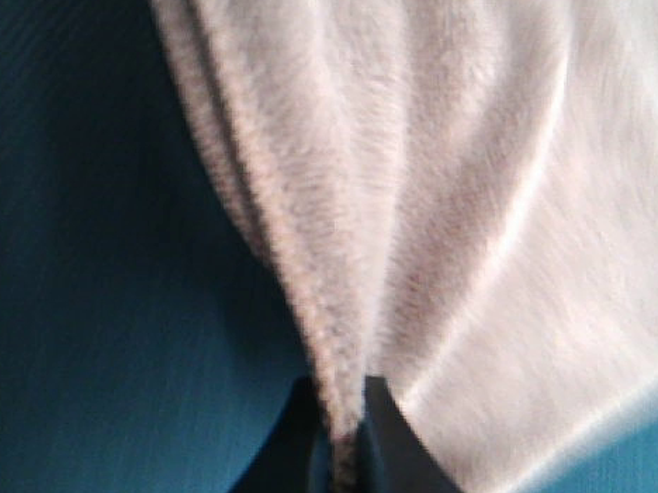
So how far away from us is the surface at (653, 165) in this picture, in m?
Its depth is about 0.187m.
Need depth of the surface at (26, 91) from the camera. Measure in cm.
It's roughly 12.3cm from the lens.
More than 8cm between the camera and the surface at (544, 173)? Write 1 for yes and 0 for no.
1
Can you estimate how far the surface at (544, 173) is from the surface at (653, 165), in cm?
3.6cm or so.
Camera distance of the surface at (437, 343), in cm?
I'd say 16.1cm.
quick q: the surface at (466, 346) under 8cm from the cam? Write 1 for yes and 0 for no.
0
